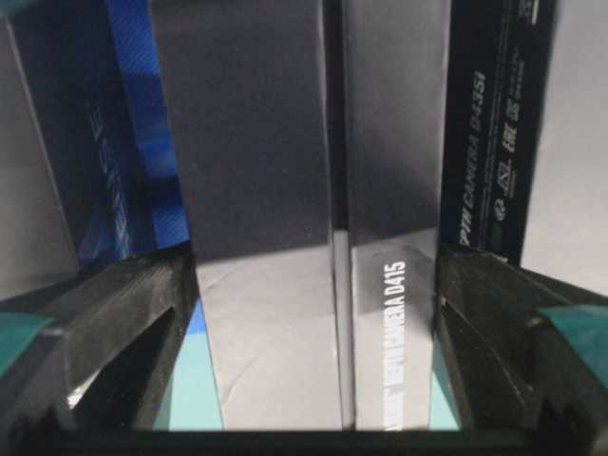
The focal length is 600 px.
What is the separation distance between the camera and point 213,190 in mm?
119

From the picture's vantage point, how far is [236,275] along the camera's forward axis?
5.07 inches

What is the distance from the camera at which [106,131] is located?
0.539ft

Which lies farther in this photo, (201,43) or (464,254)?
(464,254)

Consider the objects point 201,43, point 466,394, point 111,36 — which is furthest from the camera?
point 111,36

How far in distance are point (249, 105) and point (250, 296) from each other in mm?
43

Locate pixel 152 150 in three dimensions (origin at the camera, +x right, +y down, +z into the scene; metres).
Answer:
(-0.049, -0.026, 0.210)

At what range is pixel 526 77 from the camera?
125 millimetres

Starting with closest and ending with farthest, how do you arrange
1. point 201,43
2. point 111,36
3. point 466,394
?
1. point 201,43
2. point 466,394
3. point 111,36

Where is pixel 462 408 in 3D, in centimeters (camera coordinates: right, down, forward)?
(3.5, 3.8, 12.7)

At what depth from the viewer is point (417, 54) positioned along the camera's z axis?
0.110 metres

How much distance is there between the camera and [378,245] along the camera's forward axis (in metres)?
0.129

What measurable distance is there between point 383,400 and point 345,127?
7.2cm

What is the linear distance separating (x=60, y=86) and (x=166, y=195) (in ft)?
0.310

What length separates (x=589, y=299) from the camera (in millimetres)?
107

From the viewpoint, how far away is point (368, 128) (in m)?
0.116

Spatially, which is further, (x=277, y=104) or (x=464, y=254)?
(x=464, y=254)

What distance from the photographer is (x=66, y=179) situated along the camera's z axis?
0.122 metres

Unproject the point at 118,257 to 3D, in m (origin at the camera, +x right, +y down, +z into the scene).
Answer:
(-0.046, 0.009, 0.158)

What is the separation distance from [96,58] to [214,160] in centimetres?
6.6

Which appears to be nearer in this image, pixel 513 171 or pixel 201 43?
pixel 201 43

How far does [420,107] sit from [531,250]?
45mm

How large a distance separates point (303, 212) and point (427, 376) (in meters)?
0.056
